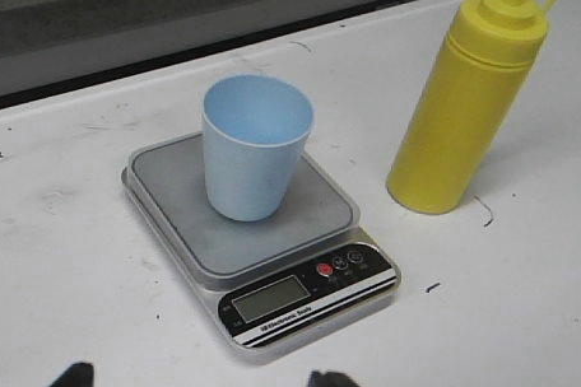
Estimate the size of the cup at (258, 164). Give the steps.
Real size ≈ 10.0 cm
Endpoints: (258, 75), (258, 219)
Apparent size = 219 - 75 = 144 px
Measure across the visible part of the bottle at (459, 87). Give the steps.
Real size ≈ 6.1 cm
Endpoints: (430, 74), (508, 110)
Apparent size = sqrt((508 - 430)^2 + (110 - 74)^2) = 86 px
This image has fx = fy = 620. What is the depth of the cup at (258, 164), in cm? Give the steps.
Depth = focal length * real size / apparent size = 620 * 10.0 / 144 = 43.1 cm
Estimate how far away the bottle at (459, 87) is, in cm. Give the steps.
Depth = focal length * real size / apparent size = 620 * 6.1 / 86 = 44.0 cm
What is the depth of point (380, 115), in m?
0.624
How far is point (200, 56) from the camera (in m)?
0.676
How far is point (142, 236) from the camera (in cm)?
49.3
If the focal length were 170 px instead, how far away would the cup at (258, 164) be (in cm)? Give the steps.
Depth = focal length * real size / apparent size = 170 * 10.0 / 144 = 11.8 cm
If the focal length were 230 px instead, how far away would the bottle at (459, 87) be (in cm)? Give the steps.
Depth = focal length * real size / apparent size = 230 * 6.1 / 86 = 16.3 cm
